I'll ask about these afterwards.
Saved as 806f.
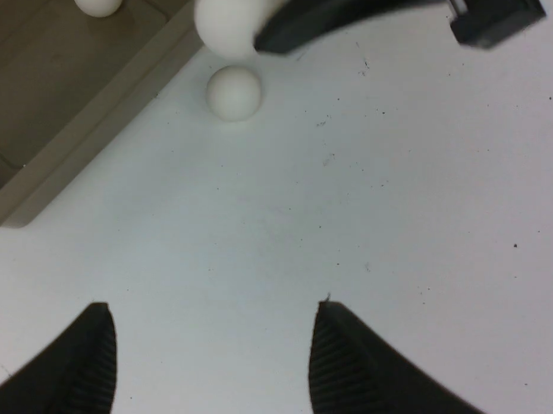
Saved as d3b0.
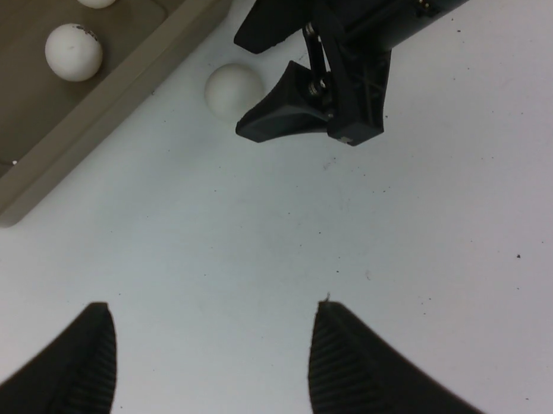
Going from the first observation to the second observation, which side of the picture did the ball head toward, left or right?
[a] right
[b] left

[b]

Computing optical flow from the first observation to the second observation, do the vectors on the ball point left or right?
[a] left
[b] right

[a]

